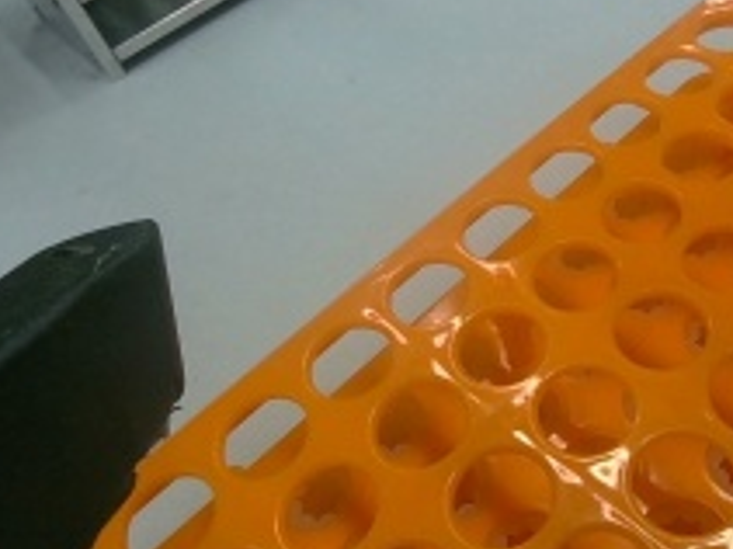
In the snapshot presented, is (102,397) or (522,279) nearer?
(102,397)

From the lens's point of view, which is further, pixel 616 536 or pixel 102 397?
pixel 616 536

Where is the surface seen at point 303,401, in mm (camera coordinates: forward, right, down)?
(158, -12, 25)

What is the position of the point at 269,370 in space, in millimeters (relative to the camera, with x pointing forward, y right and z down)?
(166, -20, 20)

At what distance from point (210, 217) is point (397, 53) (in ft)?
0.34

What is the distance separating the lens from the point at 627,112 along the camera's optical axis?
197 millimetres

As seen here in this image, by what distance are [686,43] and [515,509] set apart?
135 mm

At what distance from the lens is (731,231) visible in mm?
151

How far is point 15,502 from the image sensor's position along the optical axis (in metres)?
0.07

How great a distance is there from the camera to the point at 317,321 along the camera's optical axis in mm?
169

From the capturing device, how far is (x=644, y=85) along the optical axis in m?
0.19

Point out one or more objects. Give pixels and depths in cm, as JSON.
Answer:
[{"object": "orange rack", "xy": [731, 356], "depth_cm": 13.3}]

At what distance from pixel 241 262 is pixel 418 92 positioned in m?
0.10

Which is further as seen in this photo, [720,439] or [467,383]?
[467,383]

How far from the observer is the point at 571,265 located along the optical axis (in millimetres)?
160

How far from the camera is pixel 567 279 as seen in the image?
0.16 metres

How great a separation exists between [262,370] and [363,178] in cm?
11.9

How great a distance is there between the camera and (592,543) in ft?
0.40
